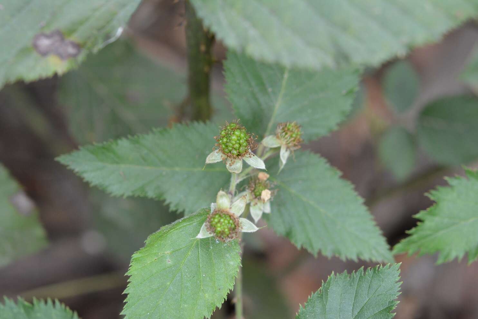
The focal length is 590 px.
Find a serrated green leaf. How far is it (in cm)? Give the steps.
Pixel: (155, 166)
Edges: (58, 159), (225, 169)
Size in the image = sqrt((225 - 58)^2 + (169 - 159)^2) = 167 px
Actual size: about 6.1 cm
Depth = focal length * actual size / size in the image = 590 * 6.1 / 167 = 21.6 cm
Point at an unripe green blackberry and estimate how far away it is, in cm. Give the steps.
Pixel: (234, 140)
Edges: (220, 130), (248, 150)
Size in the image = sqrt((248 - 220)^2 + (150 - 130)^2) = 34 px
Actual size: about 1.2 cm
Depth = focal length * actual size / size in the image = 590 * 1.2 / 34 = 20.8 cm
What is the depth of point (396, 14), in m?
0.177
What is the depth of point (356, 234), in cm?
21.9
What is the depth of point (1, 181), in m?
0.282
